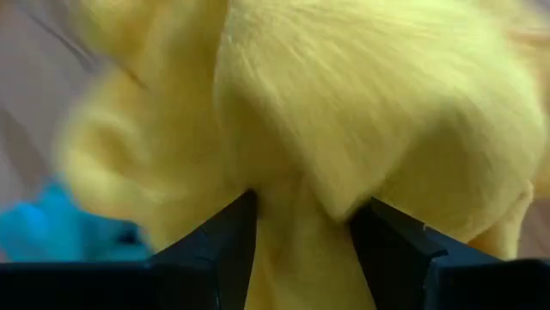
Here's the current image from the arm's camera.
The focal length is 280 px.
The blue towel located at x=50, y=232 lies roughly 19cm from the fingertips.
